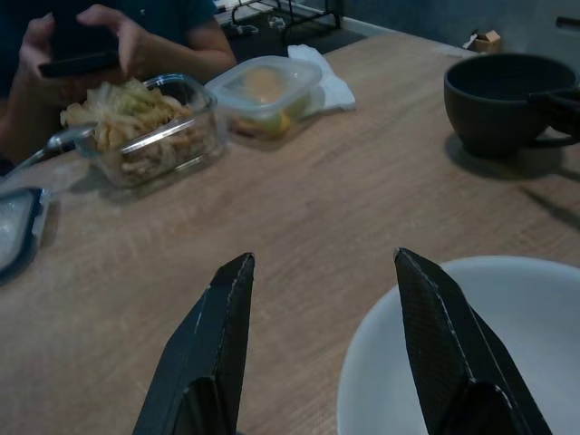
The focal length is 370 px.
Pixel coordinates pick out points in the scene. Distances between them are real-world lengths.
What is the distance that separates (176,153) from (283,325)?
0.232 metres

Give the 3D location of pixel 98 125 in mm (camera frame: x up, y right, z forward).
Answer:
(93, -196, 361)

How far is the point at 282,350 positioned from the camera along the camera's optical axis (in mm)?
231

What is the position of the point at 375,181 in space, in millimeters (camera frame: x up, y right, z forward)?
(34, 76, 337)

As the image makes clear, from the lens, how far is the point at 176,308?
26.6cm

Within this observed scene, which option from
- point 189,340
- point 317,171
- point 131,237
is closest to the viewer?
point 189,340

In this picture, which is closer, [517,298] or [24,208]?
[517,298]

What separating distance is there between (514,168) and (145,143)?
34.8 cm

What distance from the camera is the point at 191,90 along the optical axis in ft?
1.418

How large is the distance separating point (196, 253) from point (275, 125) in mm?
179

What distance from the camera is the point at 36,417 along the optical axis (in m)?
0.222

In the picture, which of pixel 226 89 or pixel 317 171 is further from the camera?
pixel 226 89

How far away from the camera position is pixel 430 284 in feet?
0.274

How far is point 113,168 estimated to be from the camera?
361 mm

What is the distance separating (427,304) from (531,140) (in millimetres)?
293

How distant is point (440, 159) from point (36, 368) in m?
0.369

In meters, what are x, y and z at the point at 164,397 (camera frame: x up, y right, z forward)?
(-0.030, -0.022, 0.060)

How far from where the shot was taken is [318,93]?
0.439 meters

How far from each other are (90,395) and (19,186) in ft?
1.030

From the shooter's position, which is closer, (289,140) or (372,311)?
(372,311)

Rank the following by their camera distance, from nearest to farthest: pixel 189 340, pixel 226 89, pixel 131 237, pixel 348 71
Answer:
pixel 189 340 → pixel 131 237 → pixel 226 89 → pixel 348 71

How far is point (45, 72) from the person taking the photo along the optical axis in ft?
1.492

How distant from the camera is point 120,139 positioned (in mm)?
361
